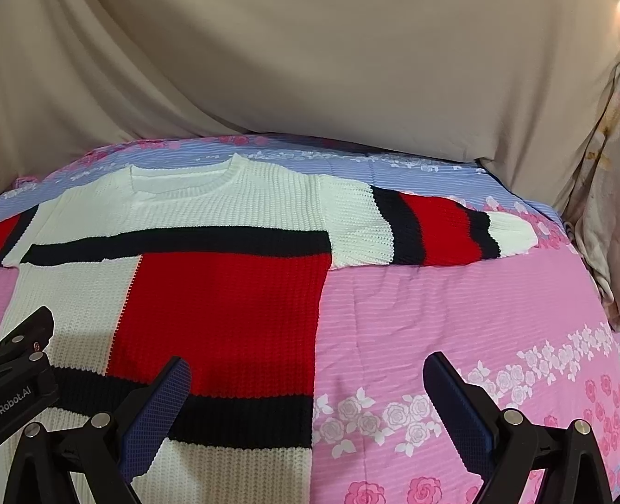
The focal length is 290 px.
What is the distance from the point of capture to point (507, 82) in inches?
14.53

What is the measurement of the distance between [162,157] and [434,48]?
549mm

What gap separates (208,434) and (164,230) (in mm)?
270

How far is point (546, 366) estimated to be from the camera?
25.3 centimetres

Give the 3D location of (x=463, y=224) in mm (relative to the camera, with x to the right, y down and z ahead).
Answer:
(239, -48, 399)

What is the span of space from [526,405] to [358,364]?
21.4 centimetres

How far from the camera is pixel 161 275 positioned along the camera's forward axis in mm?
301

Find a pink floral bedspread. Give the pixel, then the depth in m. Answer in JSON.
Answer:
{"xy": [469, 338], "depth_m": 0.280}

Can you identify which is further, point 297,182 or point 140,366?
point 297,182

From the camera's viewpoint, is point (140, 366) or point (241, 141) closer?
point (140, 366)

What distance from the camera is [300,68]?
38.8cm

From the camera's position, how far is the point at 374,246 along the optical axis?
0.352 m

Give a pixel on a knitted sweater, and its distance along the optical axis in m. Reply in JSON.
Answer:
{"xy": [224, 301], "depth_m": 0.287}

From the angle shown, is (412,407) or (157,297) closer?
(412,407)

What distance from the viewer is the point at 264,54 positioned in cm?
36.4

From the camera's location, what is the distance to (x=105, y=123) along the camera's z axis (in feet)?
1.666

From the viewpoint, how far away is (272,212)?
396mm

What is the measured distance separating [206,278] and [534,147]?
658 millimetres

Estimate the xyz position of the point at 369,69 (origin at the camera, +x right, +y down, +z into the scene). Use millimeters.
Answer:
(95, -300, 390)
